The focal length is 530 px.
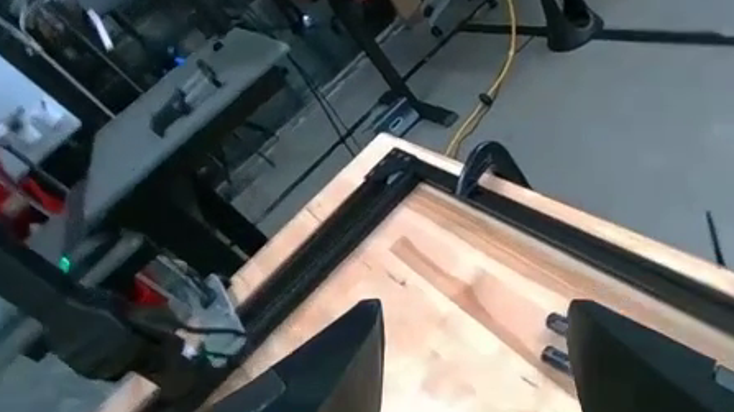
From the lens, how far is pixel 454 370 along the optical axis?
1.469ft

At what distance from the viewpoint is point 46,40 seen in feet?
9.572

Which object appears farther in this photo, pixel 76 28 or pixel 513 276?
pixel 76 28

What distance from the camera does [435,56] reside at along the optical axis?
3.120m

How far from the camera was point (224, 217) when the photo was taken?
1400 millimetres

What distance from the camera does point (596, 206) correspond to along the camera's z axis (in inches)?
63.04

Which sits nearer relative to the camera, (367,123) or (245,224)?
(245,224)

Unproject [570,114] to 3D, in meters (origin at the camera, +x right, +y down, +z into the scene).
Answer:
(0.786, -0.355, 1.993)

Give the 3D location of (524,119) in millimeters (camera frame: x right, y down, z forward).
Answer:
(656, -361, 2167)

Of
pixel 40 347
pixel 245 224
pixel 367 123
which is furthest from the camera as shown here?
pixel 367 123

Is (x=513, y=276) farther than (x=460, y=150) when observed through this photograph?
No

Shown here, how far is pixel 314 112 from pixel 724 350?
3440 mm

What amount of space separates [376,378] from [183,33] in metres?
3.620

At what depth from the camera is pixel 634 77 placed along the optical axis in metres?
1.917

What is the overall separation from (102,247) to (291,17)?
117.66 inches

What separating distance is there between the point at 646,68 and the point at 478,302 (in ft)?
5.987

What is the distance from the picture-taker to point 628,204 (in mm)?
1529

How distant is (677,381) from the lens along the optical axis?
2.54 inches

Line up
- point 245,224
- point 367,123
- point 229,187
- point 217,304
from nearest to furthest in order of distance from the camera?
1. point 217,304
2. point 245,224
3. point 367,123
4. point 229,187

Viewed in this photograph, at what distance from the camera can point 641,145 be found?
1.660m

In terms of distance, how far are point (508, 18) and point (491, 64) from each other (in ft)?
1.378

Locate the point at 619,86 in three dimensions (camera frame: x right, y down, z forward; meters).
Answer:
(0.956, -0.455, 1.932)

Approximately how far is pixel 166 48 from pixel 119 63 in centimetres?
27.7
